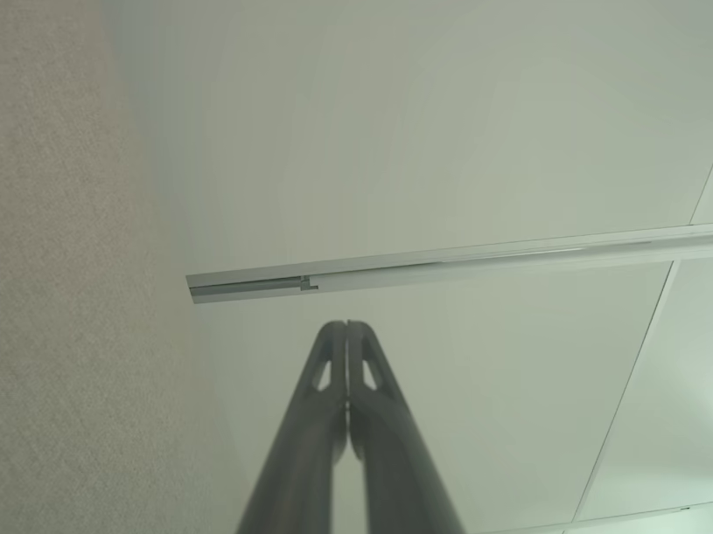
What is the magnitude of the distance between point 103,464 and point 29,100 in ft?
0.69

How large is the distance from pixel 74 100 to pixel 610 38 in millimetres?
478

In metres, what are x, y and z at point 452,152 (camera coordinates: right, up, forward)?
(0.105, 0.124, 0.474)

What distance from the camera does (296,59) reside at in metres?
0.44

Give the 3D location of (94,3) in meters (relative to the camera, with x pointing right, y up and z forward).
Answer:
(-0.194, 0.195, 0.321)

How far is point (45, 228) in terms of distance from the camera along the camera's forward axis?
0.23m

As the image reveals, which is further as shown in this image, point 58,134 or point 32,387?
point 58,134

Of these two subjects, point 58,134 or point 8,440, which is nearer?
point 8,440

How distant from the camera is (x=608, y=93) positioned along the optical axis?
1.508 ft

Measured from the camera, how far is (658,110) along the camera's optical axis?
473mm

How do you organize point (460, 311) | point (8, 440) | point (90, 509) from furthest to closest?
point (460, 311)
point (90, 509)
point (8, 440)

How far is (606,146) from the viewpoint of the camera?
48.6 cm

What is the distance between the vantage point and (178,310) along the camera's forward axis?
403 millimetres

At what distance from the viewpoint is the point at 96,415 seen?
0.24 meters

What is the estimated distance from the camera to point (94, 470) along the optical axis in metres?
0.23

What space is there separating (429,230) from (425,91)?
156 millimetres

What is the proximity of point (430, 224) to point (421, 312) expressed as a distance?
166mm

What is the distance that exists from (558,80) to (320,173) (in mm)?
267

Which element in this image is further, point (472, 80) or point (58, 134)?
point (472, 80)

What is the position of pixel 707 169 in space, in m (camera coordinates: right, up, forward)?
(0.428, 0.120, 0.519)

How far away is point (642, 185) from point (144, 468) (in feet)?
1.95

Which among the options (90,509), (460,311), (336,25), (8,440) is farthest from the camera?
(460,311)

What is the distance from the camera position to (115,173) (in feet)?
1.06
